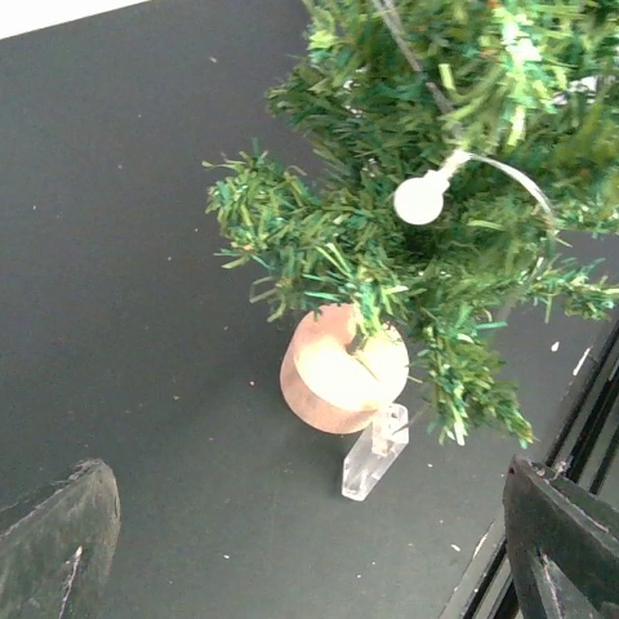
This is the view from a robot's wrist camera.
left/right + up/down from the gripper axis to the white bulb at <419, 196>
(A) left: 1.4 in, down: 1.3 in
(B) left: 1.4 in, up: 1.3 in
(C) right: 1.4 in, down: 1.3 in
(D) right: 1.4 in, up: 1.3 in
D
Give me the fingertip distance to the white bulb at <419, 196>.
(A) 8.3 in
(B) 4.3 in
B
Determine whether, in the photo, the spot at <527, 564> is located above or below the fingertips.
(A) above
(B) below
B
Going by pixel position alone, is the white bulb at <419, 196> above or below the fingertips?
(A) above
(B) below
A
